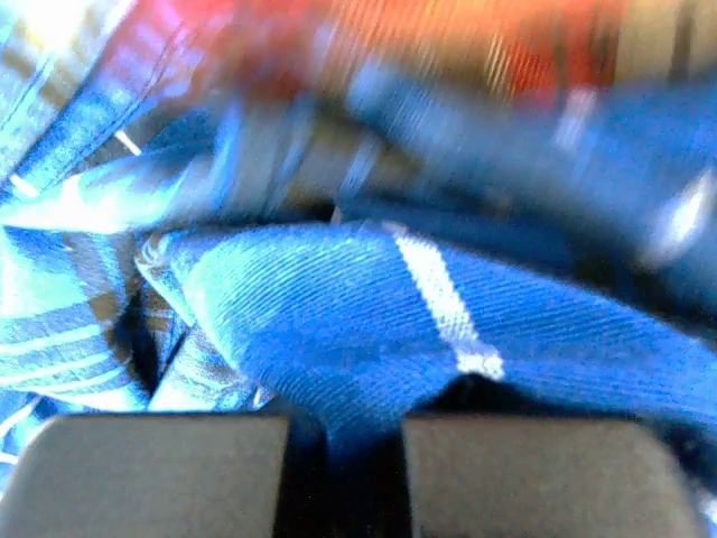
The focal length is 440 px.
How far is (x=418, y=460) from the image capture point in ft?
0.103

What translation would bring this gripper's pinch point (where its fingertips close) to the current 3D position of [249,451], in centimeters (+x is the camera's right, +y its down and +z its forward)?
(-0.6, -0.7, -11.8)

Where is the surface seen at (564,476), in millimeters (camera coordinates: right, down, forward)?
(14, 14, 30)

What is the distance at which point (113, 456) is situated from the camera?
0.031 m

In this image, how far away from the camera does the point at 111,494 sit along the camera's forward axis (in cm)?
3.0

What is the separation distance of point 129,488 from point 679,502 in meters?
0.038

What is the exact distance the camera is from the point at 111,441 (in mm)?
32

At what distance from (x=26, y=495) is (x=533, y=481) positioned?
3.5 cm

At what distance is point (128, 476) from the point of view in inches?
1.20

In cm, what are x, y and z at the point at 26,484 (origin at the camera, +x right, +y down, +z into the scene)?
(-2.3, 1.5, 3.0)

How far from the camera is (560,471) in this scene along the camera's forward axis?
1.20 inches

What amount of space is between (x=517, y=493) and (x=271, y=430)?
0.018 m

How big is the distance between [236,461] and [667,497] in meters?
0.030

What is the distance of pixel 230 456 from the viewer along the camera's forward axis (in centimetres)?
3.1

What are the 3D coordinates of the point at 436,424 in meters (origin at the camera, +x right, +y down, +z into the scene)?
(0.005, 0.011, 0.033)

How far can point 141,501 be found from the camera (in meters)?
0.029

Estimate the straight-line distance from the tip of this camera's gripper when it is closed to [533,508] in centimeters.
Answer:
12.1

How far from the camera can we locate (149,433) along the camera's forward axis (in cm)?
3.2
